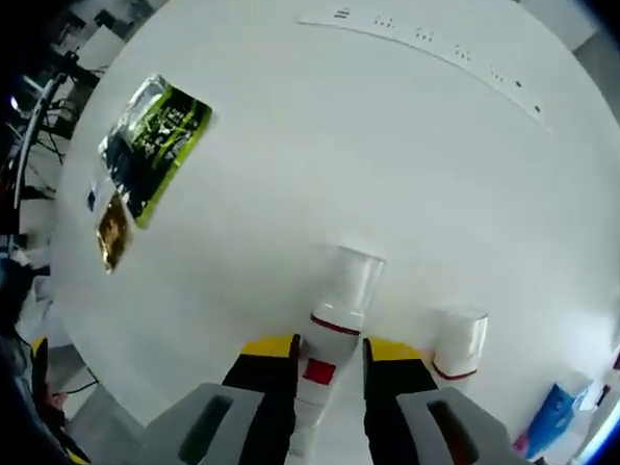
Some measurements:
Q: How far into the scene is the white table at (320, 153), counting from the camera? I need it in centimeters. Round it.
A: approximately 14 centimeters
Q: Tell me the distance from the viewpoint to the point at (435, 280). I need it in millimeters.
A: approximately 125 millimeters
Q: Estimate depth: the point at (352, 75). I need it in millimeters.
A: approximately 135 millimeters
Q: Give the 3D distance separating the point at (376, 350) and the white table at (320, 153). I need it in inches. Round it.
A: approximately 5 inches
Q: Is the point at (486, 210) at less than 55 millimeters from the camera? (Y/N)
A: N
